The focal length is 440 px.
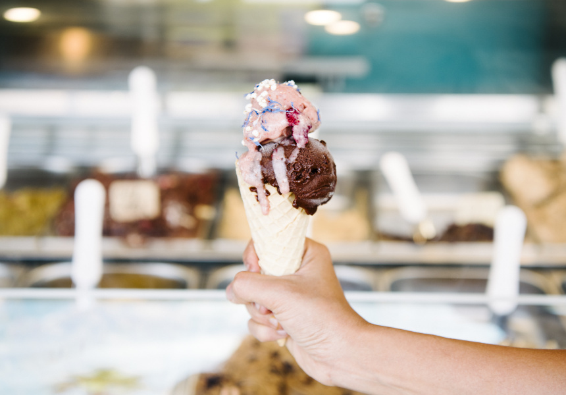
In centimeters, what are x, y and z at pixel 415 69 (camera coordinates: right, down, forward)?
(96, -93, 322)

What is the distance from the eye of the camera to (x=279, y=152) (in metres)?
1.06

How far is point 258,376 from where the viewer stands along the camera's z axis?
4.73ft

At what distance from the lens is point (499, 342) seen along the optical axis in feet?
5.22

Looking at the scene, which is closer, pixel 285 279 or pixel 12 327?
pixel 285 279

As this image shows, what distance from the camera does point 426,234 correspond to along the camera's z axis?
9.50ft

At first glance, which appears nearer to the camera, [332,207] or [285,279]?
[285,279]

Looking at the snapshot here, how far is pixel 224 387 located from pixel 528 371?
0.86 meters

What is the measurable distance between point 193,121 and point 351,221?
4.65 ft

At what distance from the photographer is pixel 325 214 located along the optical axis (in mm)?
3211

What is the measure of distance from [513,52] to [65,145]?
3.40m

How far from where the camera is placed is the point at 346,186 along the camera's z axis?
135 inches

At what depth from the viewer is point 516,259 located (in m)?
1.68

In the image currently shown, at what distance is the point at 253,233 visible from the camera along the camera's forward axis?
1.24m

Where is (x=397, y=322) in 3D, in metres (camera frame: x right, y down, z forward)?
(0.42, 0.46, 1.64)

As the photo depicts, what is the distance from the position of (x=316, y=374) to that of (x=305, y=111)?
73cm

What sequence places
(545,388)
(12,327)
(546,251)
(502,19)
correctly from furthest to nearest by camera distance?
1. (502,19)
2. (546,251)
3. (12,327)
4. (545,388)

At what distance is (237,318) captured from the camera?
169cm

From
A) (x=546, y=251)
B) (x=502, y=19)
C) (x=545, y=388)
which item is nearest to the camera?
(x=545, y=388)

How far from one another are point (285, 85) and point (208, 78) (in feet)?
7.48

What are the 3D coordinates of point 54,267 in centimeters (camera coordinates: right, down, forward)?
(-131, 40, 255)

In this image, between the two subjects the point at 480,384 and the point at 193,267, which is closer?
the point at 480,384

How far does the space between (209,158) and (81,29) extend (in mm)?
1273
